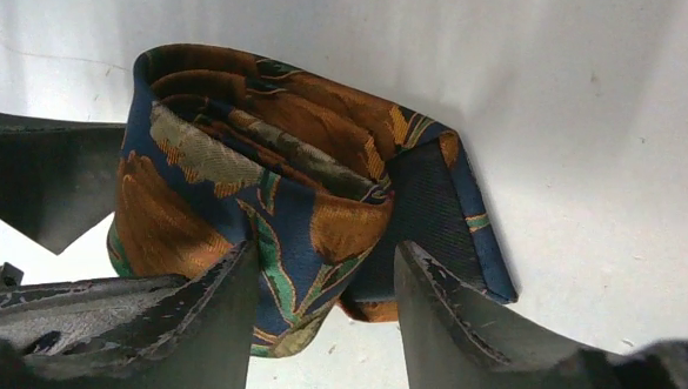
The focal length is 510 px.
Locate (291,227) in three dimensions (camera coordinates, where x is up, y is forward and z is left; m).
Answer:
(-0.009, 0.139, 0.015)

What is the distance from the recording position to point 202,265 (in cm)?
14.8

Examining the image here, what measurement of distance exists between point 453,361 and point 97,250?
278 millimetres

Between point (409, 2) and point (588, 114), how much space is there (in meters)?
0.063

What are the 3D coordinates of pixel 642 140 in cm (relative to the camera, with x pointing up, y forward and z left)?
(1.4, 13.2, -7.7)

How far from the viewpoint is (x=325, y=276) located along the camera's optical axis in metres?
0.145

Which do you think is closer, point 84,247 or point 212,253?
point 212,253

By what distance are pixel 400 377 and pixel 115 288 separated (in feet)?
0.378

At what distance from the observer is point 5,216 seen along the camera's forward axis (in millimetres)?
200

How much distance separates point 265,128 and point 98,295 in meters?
0.066

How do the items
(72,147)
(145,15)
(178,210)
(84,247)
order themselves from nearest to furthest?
(178,210), (72,147), (145,15), (84,247)

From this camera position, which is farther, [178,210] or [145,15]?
[145,15]

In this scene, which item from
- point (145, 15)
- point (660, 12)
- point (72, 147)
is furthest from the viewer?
point (145, 15)

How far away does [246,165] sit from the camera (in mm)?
136

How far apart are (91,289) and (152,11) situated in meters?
0.148

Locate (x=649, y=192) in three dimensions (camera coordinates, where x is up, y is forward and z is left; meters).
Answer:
(0.001, 0.134, -0.080)

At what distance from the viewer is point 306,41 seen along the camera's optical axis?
18.2 centimetres

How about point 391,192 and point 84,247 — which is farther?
point 84,247

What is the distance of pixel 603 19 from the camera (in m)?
0.130

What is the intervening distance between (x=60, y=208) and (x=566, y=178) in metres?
0.191

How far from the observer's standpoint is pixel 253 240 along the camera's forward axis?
0.141 meters

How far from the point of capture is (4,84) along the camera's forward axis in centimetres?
31.7

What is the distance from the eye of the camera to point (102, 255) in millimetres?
297
